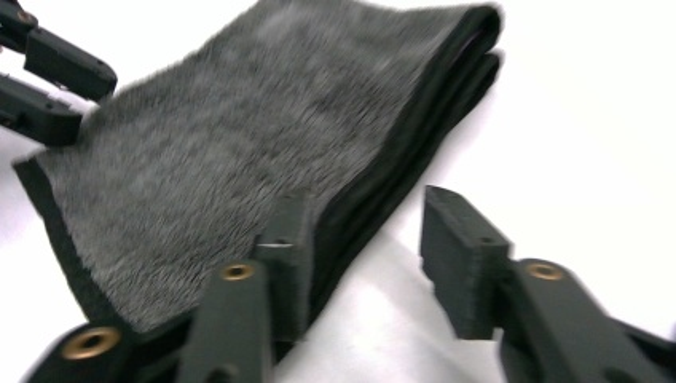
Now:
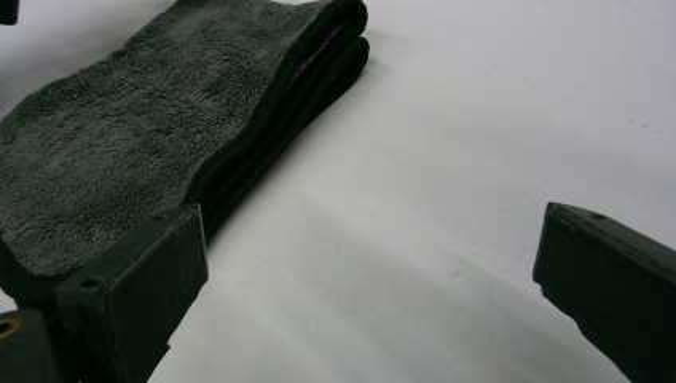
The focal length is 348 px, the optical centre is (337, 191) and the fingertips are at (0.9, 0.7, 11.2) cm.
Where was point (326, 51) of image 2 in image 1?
[460, 66]
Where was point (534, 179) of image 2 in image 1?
out of view
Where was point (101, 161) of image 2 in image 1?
[198, 184]
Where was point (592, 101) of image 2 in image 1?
out of view
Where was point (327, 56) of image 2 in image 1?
[463, 73]
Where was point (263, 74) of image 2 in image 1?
[395, 90]
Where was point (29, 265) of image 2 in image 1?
[133, 320]
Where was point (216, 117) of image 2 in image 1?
[335, 137]
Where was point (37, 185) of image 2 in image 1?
[124, 209]
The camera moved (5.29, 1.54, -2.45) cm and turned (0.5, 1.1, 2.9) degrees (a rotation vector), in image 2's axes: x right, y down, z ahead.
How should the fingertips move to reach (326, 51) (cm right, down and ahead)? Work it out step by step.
In image 1: (460, 66)
Lens distortion: small
With the camera's turn undone = (460, 66) rotated by (-0.5, -1.1, -2.9) degrees = (446, 64)
Parallax in x = 446 - 326 = 120 px
Pixels from centre = 446 - 337 = 109 px
Depth = (focal length × move right - pixels from centre × move ahead) / parallax = (348 × 5.29 - 109 × (-2.45)) / 120 = (1840.92 - (-267.05)) / 120 = 2107.97 / 120 = 17.6 cm
Right of the camera = (x - centre x) × depth / focal length = (326 - 337) × 17.6 / 348 = -0.6 cm
Down from the camera = (y - centre y) × depth / focal length = (51 - 191) × 17.6 / 348 = -7.1 cm
Offset = (right, down, depth) - fingertips = (-0.6, -7.1, 17.6) - (0.9, 0.7, 11.2) = (-1.5, -7.8, 6.4) cm
Between the fingers? no
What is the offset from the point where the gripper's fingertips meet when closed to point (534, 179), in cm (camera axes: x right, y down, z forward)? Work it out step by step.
In image 1: out of view, so can't triangulate
Depth ≈ 13.9 cm
Right of the camera = (x - centre x) × depth / focal length = (534 - 337) × 13.9 / 348 = 7.9 cm
Down from the camera = (y - centre y) × depth / focal length = (179 - 191) × 13.9 / 348 = -0.5 cm
Offset = (right, down, depth) - fingertips = (7.9, -0.5, 13.9) - (0.9, 0.7, 11.2) = (7.0, -1.2, 2.7) cm
Between the fingers? no
